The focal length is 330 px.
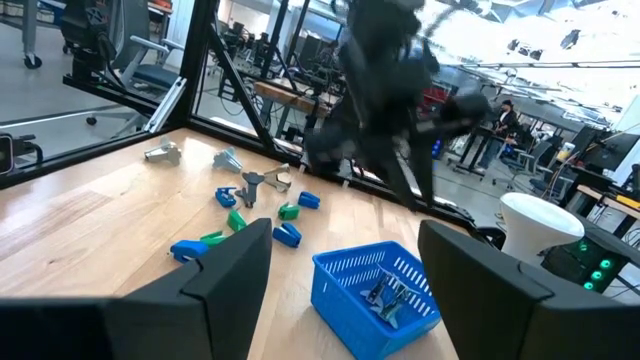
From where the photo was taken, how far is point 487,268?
0.07m

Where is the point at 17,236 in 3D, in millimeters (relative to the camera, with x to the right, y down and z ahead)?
(-286, 53, 306)

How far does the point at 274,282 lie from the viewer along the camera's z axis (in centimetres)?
37.5

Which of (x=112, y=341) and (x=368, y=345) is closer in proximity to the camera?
(x=112, y=341)

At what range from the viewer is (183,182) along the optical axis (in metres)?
0.52

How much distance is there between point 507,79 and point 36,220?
5025mm

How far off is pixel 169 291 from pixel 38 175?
47.2 centimetres

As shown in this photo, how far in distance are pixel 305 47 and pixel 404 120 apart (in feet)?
9.36

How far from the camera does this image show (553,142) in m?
4.21

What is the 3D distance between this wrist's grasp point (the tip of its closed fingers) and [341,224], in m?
0.47

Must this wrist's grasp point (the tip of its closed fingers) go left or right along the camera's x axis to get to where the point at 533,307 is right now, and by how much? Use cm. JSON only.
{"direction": "right", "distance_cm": 2.8}

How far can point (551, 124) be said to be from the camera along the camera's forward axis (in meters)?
4.22

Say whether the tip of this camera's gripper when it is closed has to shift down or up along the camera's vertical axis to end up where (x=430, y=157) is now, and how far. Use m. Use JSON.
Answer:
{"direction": "up", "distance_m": 0.041}

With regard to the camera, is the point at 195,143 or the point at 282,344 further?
the point at 195,143

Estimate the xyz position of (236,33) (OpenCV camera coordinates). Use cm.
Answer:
(-77.3, -137.8, 303.7)

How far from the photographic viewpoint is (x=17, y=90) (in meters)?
2.65

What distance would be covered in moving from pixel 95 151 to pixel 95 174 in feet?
0.25

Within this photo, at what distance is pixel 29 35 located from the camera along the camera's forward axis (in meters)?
3.24

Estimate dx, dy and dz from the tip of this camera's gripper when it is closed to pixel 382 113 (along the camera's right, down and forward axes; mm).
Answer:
(49, -82, 197)

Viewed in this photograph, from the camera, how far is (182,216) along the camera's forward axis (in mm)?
427

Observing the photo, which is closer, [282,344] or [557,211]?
[282,344]

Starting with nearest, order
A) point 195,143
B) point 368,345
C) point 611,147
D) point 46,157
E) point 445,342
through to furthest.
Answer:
point 368,345 < point 445,342 < point 46,157 < point 195,143 < point 611,147

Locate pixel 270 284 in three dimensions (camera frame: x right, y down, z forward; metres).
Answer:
(-0.055, 0.118, 0.369)

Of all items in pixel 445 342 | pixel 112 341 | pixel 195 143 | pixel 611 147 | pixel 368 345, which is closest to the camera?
pixel 112 341

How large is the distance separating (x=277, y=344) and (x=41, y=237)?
0.25 m

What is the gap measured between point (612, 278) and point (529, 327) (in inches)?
139.08

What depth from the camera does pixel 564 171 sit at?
11.597ft
